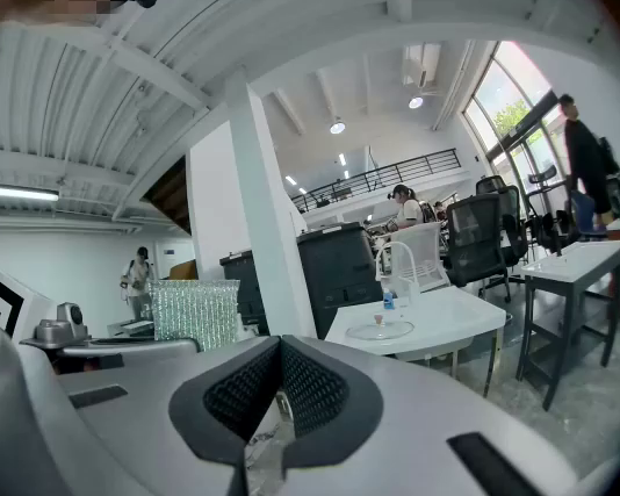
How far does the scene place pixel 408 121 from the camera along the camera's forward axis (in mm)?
4982

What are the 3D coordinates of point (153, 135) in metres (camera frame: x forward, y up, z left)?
(1.276, 1.269, 1.677)

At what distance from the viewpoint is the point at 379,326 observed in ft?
2.583

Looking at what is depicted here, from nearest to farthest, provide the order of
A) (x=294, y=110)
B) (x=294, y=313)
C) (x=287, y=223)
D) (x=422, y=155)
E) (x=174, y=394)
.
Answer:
(x=174, y=394) → (x=294, y=313) → (x=287, y=223) → (x=294, y=110) → (x=422, y=155)

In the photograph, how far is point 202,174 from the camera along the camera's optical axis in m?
1.502

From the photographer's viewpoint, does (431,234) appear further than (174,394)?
Yes

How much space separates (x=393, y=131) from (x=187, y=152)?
6340mm

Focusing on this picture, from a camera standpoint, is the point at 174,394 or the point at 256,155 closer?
the point at 174,394

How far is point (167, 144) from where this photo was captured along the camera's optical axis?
1269 mm

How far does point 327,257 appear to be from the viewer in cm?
119.6

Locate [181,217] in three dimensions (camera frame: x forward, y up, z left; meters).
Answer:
(2.419, 0.509, 2.107)

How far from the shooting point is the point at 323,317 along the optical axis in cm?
116.2

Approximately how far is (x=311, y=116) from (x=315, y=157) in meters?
1.385

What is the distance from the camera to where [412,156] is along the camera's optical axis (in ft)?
17.446

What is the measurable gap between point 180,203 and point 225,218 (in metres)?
1.465

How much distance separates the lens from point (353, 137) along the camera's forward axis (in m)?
5.387

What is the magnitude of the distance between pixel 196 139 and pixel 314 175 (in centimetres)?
524.8

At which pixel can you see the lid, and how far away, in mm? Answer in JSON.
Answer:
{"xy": [380, 328], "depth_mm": 771}
